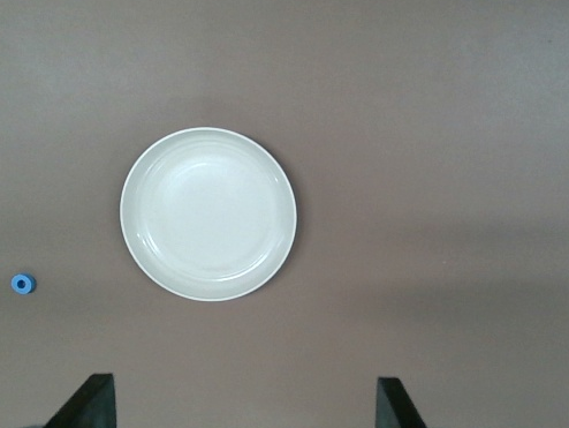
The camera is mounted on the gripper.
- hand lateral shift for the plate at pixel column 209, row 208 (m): left: 0.068
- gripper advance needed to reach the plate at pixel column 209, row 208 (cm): 36.5
